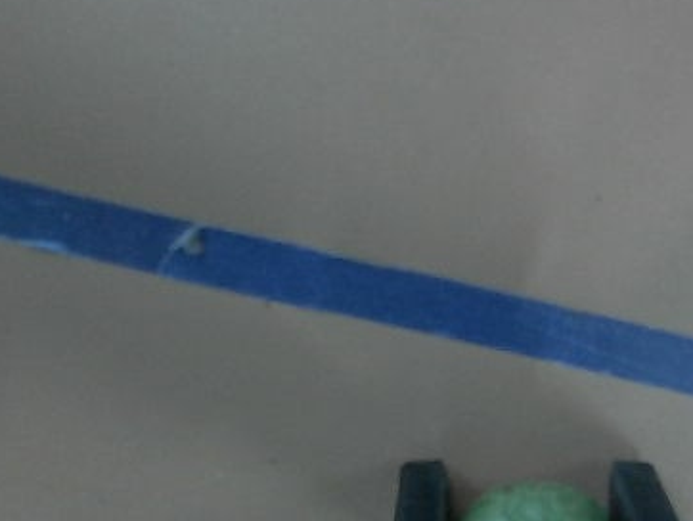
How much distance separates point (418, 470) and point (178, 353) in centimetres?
4.3

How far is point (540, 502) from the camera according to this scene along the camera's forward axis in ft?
0.454

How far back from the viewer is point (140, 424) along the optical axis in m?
0.151

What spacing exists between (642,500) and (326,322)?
5.7 cm

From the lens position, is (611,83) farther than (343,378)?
No

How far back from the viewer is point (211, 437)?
15.0 cm

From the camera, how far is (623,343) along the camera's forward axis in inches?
5.38

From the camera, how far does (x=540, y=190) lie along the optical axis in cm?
13.0

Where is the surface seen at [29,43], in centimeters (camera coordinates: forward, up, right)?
(13.1, 3.0, -4.3)

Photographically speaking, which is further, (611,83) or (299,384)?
(299,384)

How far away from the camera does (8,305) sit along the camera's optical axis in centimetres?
14.6

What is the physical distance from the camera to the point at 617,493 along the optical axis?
141 mm

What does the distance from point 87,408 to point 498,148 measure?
7.9cm

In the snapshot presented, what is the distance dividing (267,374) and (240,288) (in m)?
0.015

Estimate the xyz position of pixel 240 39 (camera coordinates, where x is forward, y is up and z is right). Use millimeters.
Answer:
(128, 30, -14)

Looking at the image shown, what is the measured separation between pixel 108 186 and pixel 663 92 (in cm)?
8.1

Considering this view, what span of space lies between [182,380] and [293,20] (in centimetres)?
5.9

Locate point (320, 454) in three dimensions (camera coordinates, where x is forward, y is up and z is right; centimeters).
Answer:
(14.9, -3.2, -0.4)

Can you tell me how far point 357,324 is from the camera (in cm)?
14.1

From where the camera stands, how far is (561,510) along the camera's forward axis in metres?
0.137
